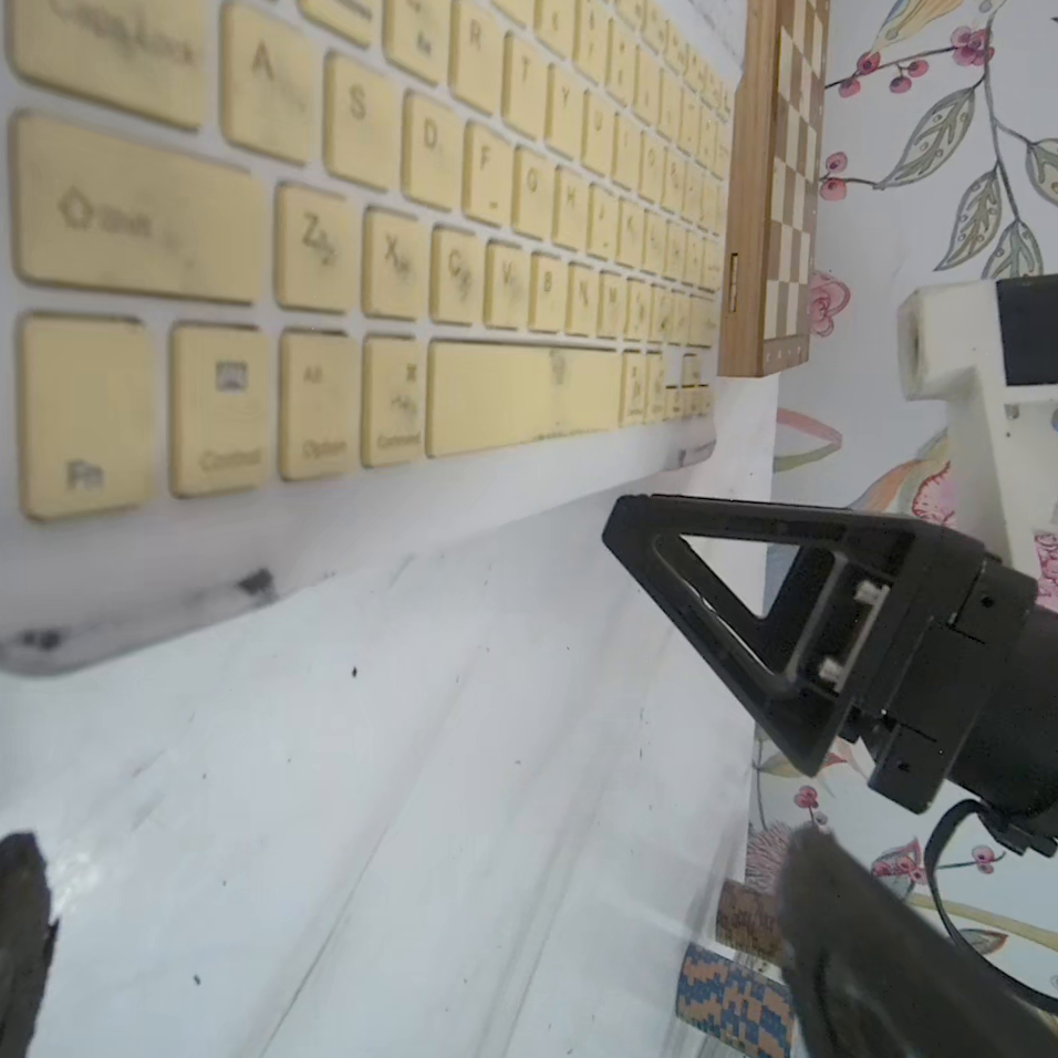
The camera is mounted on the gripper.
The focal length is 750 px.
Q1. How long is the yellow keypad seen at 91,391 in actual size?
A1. approximately 1.8 centimeters

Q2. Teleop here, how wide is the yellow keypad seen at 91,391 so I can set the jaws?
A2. approximately 1.3 centimeters

